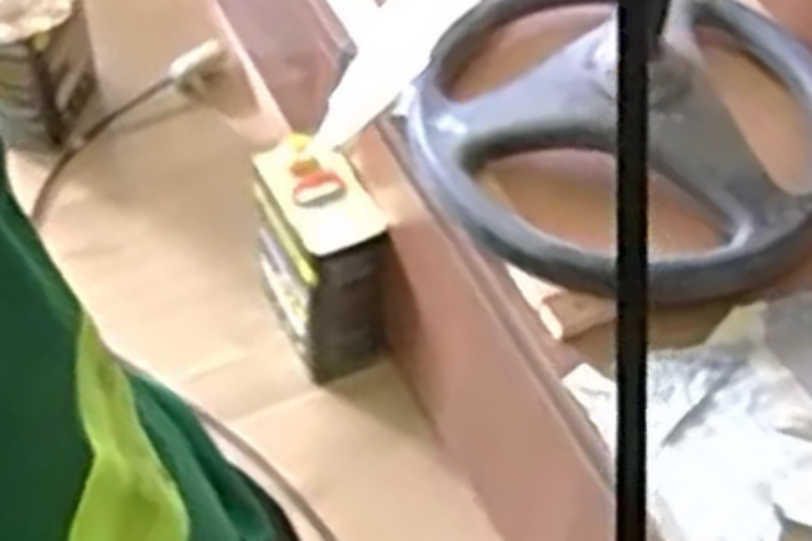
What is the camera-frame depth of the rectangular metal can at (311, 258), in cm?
158.3
